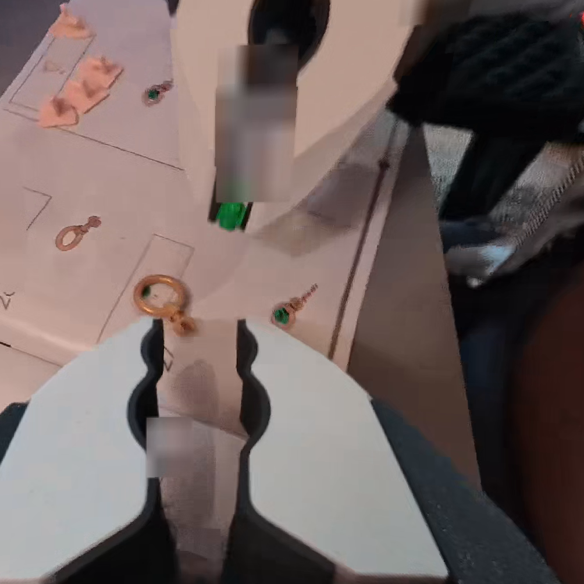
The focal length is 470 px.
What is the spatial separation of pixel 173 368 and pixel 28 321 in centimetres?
5.6

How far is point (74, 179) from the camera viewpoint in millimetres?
187

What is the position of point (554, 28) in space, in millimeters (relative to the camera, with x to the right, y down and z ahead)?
(159, -164, 370)

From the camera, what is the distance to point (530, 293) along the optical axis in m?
0.290

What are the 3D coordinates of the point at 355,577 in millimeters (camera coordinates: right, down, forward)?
(8, 38, 61)

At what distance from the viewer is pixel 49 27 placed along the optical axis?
22.3 cm

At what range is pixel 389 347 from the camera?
0.612ft

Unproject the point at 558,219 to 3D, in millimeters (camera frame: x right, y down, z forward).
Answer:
(121, -31, 262)

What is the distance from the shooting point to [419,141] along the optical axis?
0.240m

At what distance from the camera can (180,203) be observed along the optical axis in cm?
19.4

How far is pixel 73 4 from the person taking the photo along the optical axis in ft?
0.763

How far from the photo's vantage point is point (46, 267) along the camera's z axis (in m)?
0.166

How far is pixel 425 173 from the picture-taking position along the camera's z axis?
231 mm
